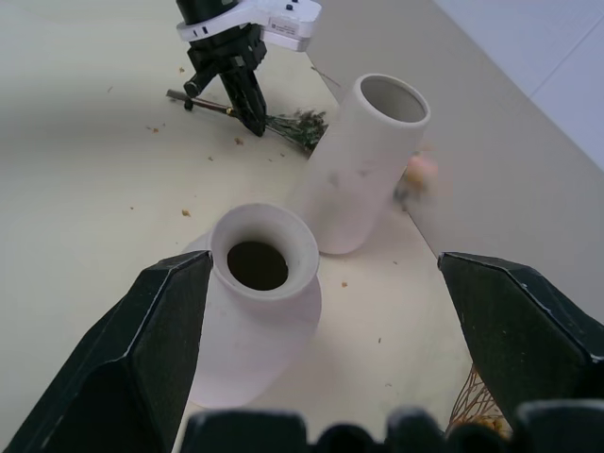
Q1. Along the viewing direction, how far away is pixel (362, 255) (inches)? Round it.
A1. roughly 14 inches

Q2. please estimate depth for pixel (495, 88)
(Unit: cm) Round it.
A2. roughly 40 centimeters

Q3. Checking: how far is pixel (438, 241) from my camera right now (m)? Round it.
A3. roughly 0.43 meters

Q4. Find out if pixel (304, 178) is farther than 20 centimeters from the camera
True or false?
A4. true

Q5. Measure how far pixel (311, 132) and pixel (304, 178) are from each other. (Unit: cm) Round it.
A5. roughly 15 centimeters

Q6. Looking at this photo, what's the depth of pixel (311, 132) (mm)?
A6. roughly 439 millimeters

